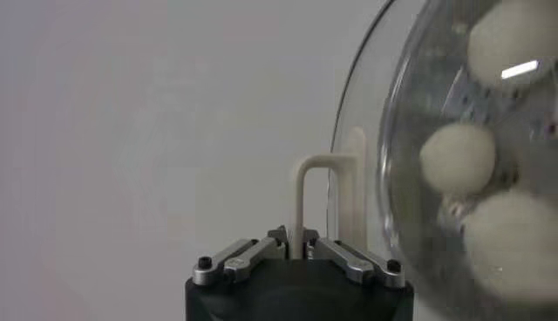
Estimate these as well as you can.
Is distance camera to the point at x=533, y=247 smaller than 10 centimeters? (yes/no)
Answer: No.
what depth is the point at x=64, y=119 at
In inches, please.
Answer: About 20.3 inches.
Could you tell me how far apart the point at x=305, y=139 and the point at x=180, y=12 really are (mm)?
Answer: About 331 millimeters.
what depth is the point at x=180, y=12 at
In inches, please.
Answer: About 20.8 inches.
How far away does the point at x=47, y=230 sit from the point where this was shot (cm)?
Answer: About 49.7 centimeters.
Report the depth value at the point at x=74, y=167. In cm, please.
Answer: About 50.9 centimeters.
